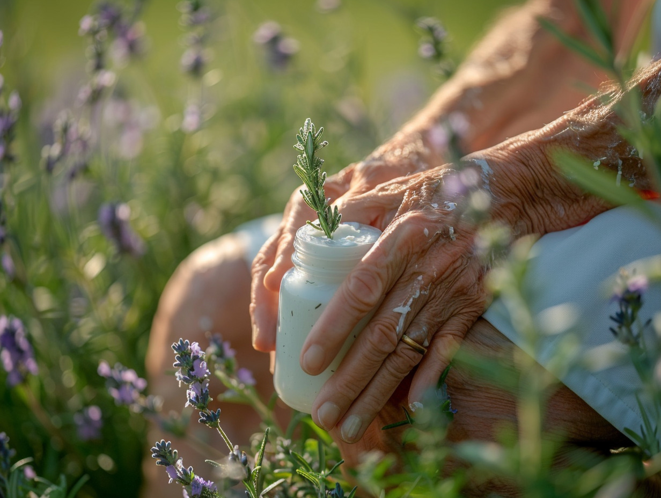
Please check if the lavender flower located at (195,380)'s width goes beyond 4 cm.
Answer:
No
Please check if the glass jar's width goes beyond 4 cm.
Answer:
Yes
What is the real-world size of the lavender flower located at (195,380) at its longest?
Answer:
~5.2 cm
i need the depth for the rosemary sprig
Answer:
~52.2 cm
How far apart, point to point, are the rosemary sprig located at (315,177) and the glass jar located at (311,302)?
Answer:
~7.5 cm
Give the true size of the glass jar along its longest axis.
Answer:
~11.2 cm
